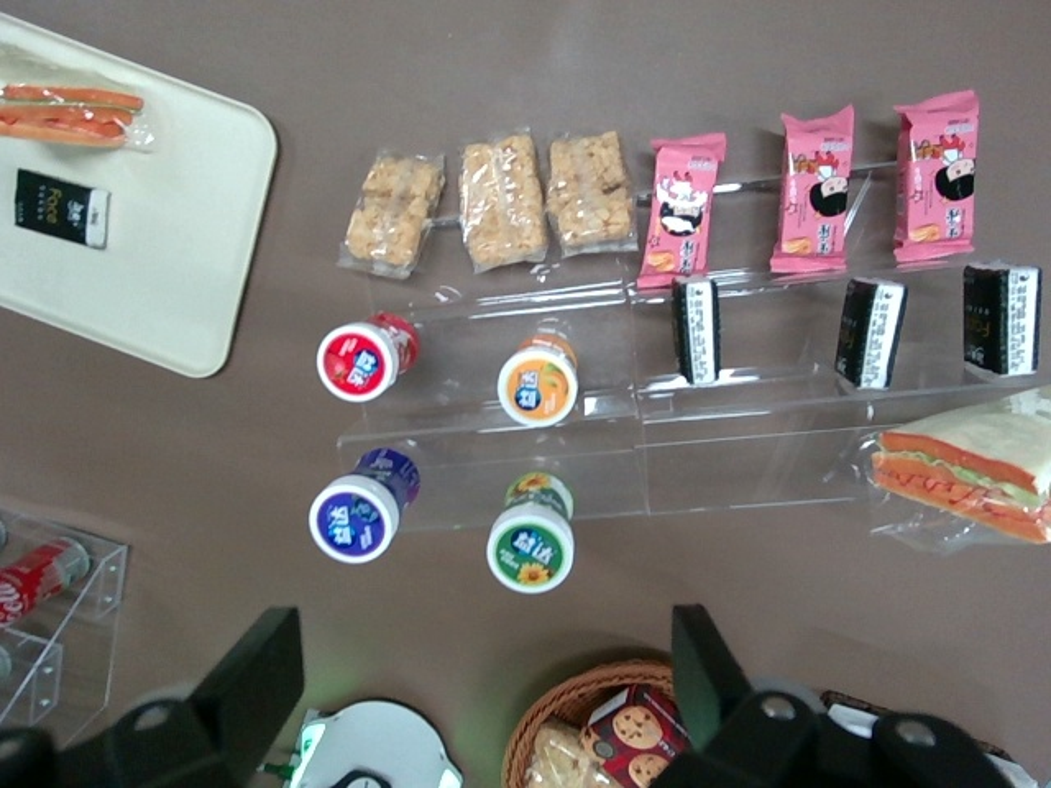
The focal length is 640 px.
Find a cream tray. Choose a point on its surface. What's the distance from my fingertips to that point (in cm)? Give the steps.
Where the fingertips would meet: pixel (493, 612), depth: about 15.5 cm
Cream tray: pixel (155, 263), depth: about 61.3 cm
Ahead = object depth - fingertip depth = 61.3 - 15.5 = 45.8 cm
Right of the fingertips: about -35.9 cm
Down from the fingertips: about -18.2 cm
Straight-line distance = sqrt(ahead^2 + right^2 + down^2) = sqrt(45.8^2 + (-35.9)^2 + (-18.2)^2) = 61.0 cm
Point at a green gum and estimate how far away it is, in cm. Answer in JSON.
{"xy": [532, 549], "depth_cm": 39.7}
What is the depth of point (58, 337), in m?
0.641
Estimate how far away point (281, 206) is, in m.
0.592
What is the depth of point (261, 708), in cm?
11.8
